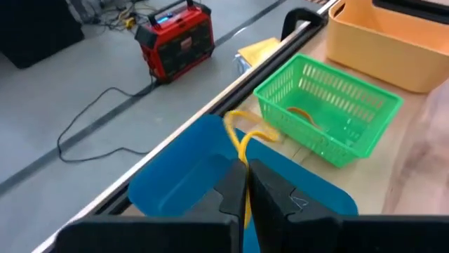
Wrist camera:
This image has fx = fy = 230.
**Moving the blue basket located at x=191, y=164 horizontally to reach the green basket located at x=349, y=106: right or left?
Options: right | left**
right

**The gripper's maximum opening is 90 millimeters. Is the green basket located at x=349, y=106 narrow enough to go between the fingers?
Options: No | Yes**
No

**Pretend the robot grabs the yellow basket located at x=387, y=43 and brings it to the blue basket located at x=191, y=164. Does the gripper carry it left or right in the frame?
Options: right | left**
left

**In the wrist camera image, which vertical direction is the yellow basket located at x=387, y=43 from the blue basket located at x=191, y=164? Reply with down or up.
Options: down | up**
up

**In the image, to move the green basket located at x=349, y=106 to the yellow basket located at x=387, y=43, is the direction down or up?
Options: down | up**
up

